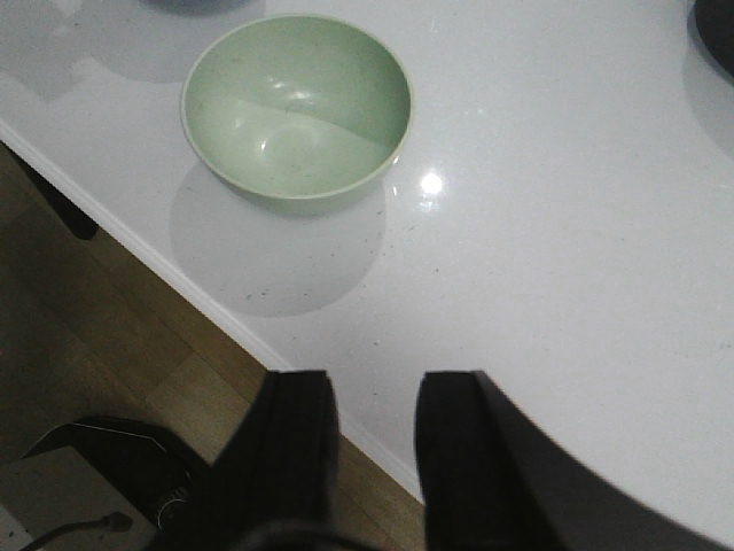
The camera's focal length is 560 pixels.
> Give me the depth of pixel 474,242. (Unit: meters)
0.362
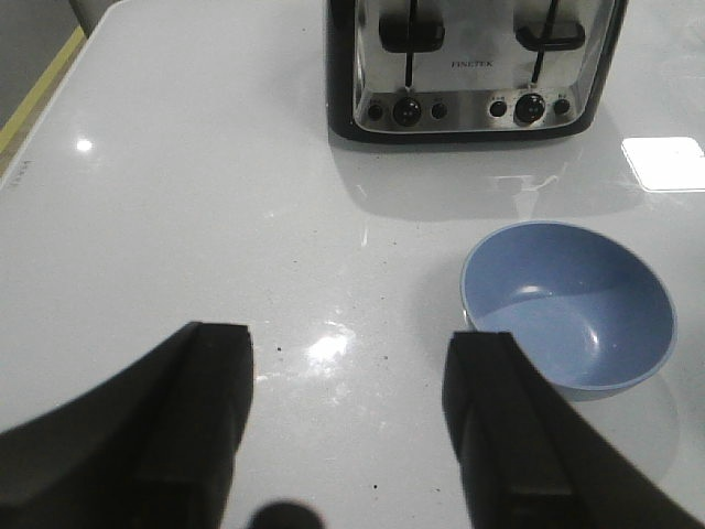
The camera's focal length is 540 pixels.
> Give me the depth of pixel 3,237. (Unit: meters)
0.479
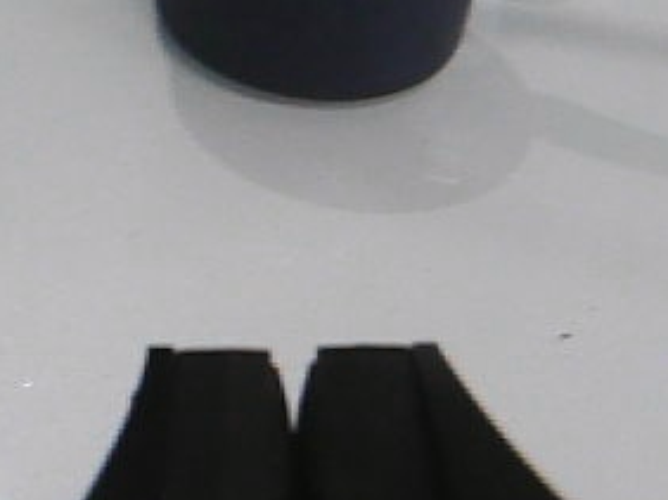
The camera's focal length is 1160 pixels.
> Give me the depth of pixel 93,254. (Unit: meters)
0.453
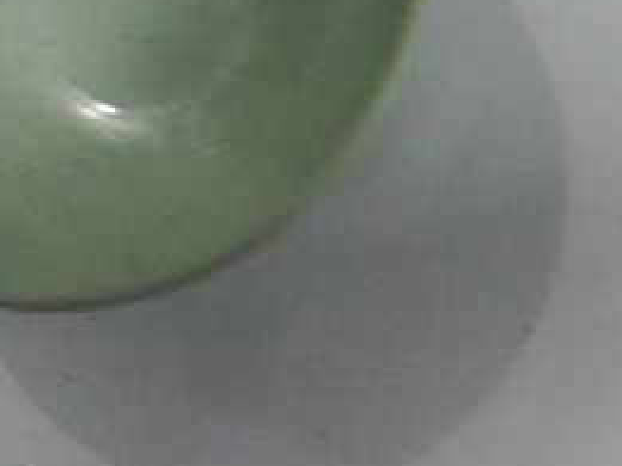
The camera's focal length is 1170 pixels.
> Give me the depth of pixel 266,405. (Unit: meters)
0.252
